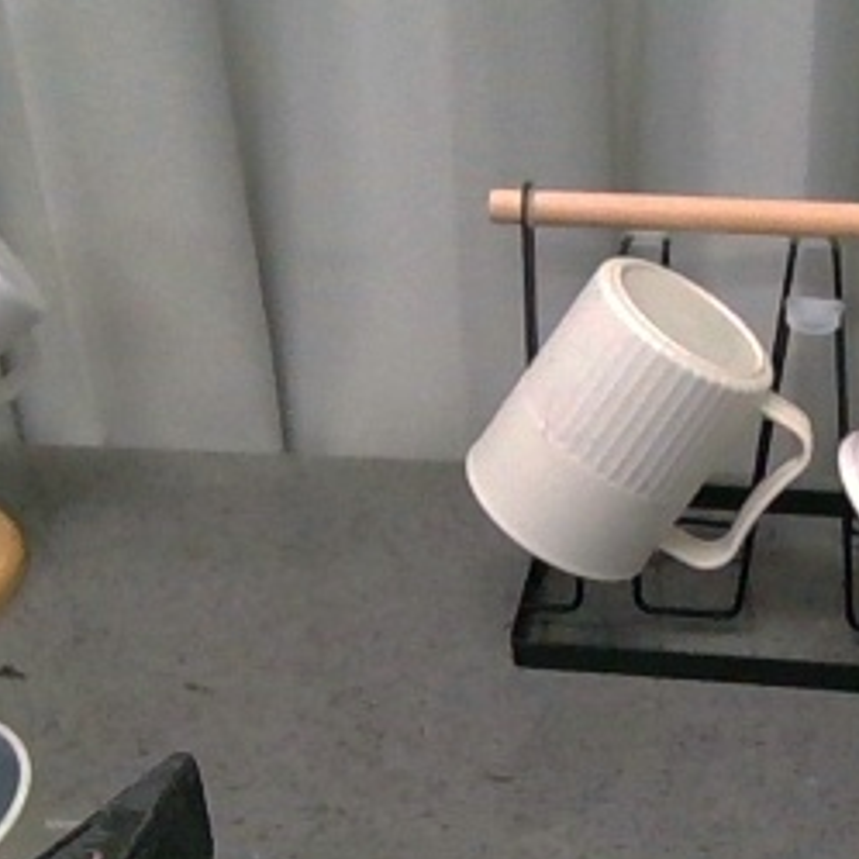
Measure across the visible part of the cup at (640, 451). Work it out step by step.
Actual span ≈ 11.4 cm
Edges: (559, 568), (736, 317)
Span in pixels = sqrt((736 - 559)^2 + (568 - 317)^2) = 307 px
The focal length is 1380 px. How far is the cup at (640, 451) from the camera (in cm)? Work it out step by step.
Depth = focal length * actual span / span in pixels = 1380 * 11.4 / 307 = 51.2 cm
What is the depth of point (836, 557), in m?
0.62
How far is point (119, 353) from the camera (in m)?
0.69
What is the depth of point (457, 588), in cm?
61.0
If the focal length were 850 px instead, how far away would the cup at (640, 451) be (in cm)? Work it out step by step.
Depth = focal length * actual span / span in pixels = 850 * 11.4 / 307 = 31.6 cm
